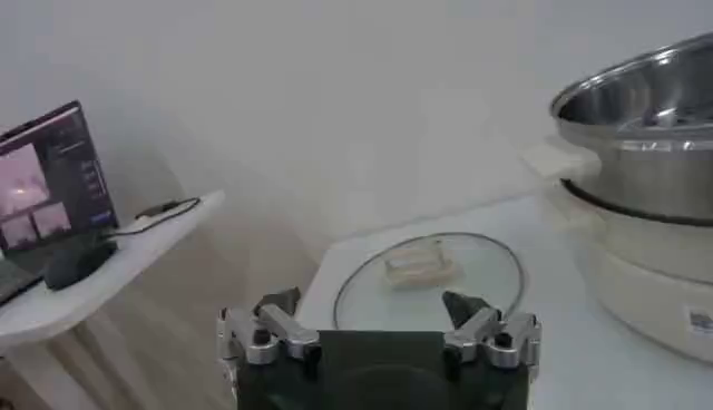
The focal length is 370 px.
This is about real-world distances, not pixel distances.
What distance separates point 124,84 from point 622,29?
0.943 m

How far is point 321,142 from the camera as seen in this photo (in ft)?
2.465

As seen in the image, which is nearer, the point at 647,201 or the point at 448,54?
the point at 647,201

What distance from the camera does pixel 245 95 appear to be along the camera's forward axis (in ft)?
2.450

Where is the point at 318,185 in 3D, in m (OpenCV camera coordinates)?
(-0.078, -0.043, 0.796)

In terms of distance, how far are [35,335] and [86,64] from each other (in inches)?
25.38

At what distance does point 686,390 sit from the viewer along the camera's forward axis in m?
0.309

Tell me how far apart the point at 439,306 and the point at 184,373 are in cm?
107.7

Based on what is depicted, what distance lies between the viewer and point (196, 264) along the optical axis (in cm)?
98.6

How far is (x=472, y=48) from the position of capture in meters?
0.615

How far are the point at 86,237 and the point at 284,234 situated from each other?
1.315 ft

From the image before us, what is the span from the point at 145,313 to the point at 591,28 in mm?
1310

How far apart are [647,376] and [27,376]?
124.7cm

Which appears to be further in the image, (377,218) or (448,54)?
(377,218)

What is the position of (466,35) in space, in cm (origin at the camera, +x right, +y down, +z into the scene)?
(18.7, -28.3, 60.9)

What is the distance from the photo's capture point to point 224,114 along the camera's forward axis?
2.543 ft

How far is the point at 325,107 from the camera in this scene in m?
0.718

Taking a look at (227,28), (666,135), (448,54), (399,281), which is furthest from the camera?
(227,28)

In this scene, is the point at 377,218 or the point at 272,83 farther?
the point at 377,218

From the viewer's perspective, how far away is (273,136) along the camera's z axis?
77.1 centimetres

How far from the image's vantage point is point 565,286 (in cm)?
45.9

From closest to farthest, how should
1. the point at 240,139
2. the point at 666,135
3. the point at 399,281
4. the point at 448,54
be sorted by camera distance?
the point at 666,135 → the point at 399,281 → the point at 448,54 → the point at 240,139

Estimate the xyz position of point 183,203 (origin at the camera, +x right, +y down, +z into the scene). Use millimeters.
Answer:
(-337, -4, 722)
